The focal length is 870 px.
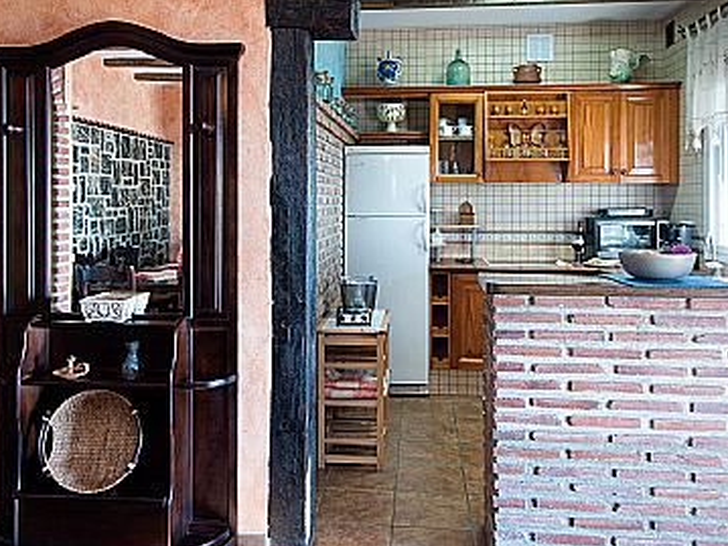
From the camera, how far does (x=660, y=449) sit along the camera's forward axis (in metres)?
3.33

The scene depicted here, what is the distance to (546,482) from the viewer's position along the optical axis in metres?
3.37

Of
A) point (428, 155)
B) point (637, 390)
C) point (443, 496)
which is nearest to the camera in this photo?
point (637, 390)

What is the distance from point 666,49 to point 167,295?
16.0 feet

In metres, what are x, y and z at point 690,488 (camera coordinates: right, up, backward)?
(1.21, -0.79, -3.33)

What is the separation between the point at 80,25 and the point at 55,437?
1660mm

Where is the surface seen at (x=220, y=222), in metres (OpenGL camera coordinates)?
(-0.58, 0.21, -3.49)

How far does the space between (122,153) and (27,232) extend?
513 mm

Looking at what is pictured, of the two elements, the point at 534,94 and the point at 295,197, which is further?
the point at 534,94

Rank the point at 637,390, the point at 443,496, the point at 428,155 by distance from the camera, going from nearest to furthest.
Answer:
1. the point at 637,390
2. the point at 443,496
3. the point at 428,155

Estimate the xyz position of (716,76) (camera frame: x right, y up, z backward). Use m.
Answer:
(2.22, 1.24, -5.45)

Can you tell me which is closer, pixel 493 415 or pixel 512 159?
pixel 493 415

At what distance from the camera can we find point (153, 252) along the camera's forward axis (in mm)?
3567

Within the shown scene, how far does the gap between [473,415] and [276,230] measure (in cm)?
283

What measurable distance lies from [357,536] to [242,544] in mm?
510

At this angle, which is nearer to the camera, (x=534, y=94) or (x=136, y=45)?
(x=136, y=45)

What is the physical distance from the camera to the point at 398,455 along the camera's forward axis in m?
4.93

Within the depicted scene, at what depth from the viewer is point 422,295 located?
6.23 meters

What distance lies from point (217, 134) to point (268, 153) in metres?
0.22

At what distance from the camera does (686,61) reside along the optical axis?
624 cm

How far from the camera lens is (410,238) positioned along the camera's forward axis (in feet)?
20.3

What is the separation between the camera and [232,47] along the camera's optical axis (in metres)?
3.40

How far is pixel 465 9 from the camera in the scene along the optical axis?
6245 millimetres
